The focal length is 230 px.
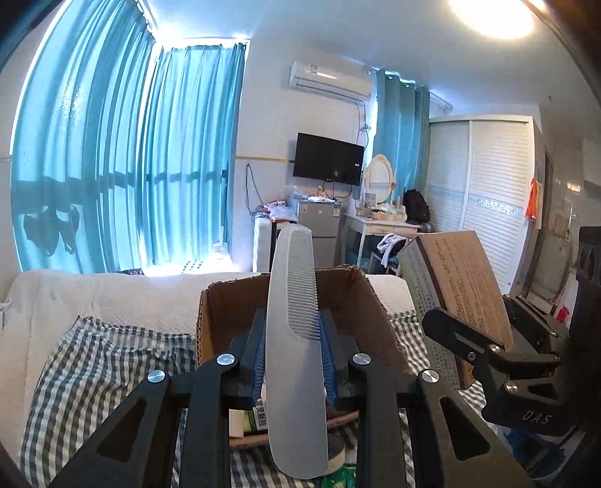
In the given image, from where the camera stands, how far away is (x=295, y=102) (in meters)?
1.800

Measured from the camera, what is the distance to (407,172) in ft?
7.472

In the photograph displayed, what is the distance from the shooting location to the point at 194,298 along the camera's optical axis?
1.651ft

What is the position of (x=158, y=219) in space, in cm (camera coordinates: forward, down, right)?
(190.3, -36.2, -125.6)

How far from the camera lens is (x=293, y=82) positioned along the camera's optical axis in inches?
65.47

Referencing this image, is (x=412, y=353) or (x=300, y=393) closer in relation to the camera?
(x=300, y=393)

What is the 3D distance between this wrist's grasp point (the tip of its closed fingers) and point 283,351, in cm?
3.6

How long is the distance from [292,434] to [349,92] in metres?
2.451

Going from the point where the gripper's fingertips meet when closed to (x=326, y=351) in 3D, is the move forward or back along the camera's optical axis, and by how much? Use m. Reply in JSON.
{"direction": "back", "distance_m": 0.044}

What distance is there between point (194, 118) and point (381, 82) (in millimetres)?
1964

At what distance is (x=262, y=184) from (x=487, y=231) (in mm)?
2185

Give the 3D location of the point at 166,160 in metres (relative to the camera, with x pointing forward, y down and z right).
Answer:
(1.745, -0.878, -1.142)

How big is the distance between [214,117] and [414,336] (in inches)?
85.64

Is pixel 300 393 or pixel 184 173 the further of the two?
pixel 184 173

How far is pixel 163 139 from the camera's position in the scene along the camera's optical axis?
166.7cm

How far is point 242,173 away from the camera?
6.355 ft

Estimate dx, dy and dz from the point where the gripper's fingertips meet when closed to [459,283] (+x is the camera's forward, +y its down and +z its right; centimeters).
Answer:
(2.6, -1.2, 14.2)

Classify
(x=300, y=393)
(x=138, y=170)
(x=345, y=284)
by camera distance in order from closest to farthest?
(x=300, y=393) → (x=345, y=284) → (x=138, y=170)

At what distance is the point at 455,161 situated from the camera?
1864 millimetres

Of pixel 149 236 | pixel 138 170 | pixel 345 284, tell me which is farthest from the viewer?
pixel 149 236

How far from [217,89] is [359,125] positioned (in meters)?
1.442

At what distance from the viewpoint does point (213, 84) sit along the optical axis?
63.18 inches

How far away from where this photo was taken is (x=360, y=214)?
2087mm

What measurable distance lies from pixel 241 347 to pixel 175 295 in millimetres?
495

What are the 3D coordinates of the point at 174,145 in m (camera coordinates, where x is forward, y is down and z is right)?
(1.728, -1.014, -1.067)

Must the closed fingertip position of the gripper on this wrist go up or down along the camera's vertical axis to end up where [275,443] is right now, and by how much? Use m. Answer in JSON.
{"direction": "down", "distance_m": 0.039}

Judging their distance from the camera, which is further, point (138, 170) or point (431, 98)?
point (431, 98)
